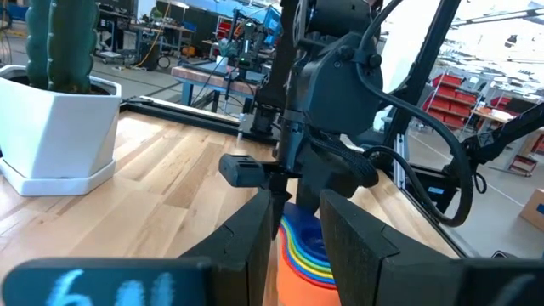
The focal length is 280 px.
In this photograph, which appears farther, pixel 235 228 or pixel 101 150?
pixel 101 150

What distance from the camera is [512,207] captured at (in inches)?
132.32

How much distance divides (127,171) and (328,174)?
35.0 centimetres

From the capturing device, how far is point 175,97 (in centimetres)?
355.2

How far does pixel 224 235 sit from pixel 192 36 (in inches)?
206.54

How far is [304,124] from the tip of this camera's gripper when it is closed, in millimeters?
185

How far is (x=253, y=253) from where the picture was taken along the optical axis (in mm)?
63

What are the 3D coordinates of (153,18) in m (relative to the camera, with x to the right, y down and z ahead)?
(-2.033, -2.318, 4.612)

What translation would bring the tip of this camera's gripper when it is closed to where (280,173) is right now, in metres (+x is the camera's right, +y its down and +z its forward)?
(-0.002, 0.001, 0.190)

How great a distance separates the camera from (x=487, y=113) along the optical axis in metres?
4.181

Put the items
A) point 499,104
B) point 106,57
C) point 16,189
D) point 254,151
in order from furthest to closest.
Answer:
point 106,57 → point 499,104 → point 254,151 → point 16,189

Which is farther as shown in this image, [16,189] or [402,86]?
[402,86]

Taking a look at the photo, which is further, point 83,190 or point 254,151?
point 254,151

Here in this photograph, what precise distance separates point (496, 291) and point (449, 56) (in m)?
5.442

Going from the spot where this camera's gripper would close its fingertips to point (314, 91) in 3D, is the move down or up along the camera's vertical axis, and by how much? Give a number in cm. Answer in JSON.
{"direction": "up", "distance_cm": 6.9}

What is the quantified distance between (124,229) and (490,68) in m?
5.510

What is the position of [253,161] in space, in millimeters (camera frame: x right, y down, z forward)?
(-21, 6, 289)

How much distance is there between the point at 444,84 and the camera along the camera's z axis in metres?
4.531

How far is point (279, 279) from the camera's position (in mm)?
313

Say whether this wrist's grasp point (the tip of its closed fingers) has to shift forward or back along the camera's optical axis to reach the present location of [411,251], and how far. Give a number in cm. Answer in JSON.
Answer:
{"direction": "back", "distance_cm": 4.9}

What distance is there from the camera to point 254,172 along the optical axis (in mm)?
276

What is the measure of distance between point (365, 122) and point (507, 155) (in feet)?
18.724

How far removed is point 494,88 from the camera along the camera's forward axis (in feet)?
14.158

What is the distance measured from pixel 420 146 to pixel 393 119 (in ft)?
11.499

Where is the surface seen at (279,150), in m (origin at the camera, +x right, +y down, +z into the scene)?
(0.006, -0.005, 0.315)

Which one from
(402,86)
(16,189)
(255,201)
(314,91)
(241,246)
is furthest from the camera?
(402,86)

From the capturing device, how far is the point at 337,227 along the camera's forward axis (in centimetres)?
8.5
